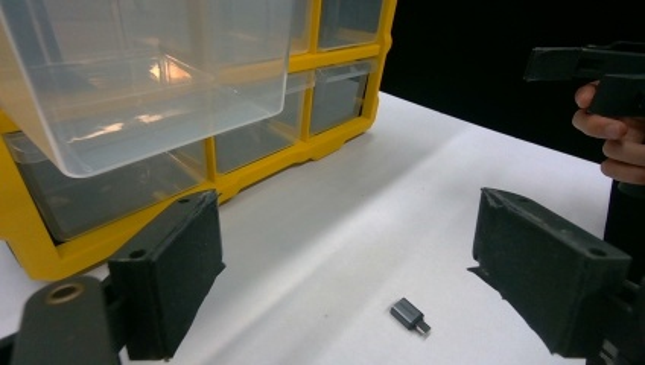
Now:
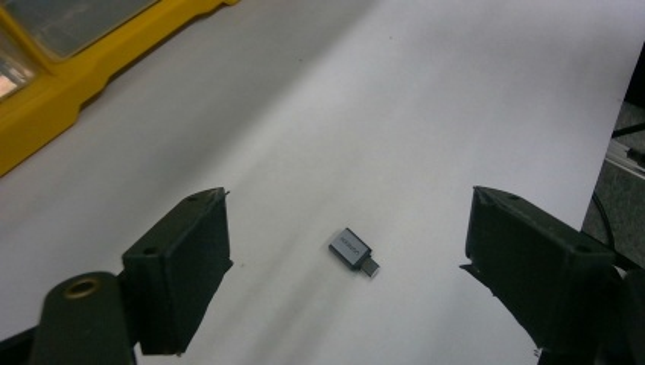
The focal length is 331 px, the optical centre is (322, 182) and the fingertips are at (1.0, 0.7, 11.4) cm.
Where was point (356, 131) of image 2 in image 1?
[404, 240]
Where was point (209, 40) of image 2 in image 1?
[300, 178]
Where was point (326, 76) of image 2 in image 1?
[380, 206]
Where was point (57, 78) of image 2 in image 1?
[215, 184]
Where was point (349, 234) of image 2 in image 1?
[406, 302]
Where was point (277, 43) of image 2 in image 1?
[345, 184]
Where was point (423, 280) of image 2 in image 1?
[467, 344]
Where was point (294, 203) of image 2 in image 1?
[362, 279]
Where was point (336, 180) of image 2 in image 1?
[392, 268]
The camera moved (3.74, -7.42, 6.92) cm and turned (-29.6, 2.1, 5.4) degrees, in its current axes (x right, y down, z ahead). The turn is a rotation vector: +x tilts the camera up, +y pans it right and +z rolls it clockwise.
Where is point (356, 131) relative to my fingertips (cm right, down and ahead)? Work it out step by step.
Same point in image 1: (404, 240)
Lens distortion: small
With the camera's turn undone = (404, 240) rotated by (29.6, -2.1, -5.4) degrees = (392, 56)
Disparity in y = 56 - 131 = -75 px
Pixels from centre = 56 - 182 = -126 px
Depth = (focal length · move down - pixels from centre · move ahead) / disparity = (331 · (-7.42) - (-126) · 6.92) / (-75) = (-2456.02 - (-871.92)) / (-75) = -1584.1 / (-75) = 21.1 cm
Right of the camera = (x - centre x) · depth / focal length = (356 - 322) · 21.1 / 331 = 2.2 cm
Down from the camera = (y - centre y) · depth / focal length = (131 - 182) · 21.1 / 331 = -3.3 cm
Offset = (right, down, depth) - fingertips = (2.2, -3.3, 21.1) - (1.0, 0.7, 11.4) = (1.2, -4.0, 9.7) cm
Between the fingers? no
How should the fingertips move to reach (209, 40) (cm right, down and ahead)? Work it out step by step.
Same point in image 1: (300, 178)
Lens distortion: small
With the camera's turn undone = (300, 178) rotated by (29.6, -2.1, -5.4) degrees = (274, -8)
Disparity in x = 274 - 209 = 65 px
Pixels from centre = 274 - 322 = -48 px
Depth = (focal length · move right - pixels from centre · move ahead) / disparity = (331 · 3.74 - (-48) · 6.92) / 65 = (1237.94 - (-332.16)) / 65 = 1570.1 / 65 = 24.2 cm
Right of the camera ≈ -8.4 cm
Down from the camera ≈ -10.5 cm
Offset = (right, down, depth) - fingertips = (-8.4, -10.5, 24.2) - (1.0, 0.7, 11.4) = (-9.4, -11.2, 12.8) cm
Between the fingers? no
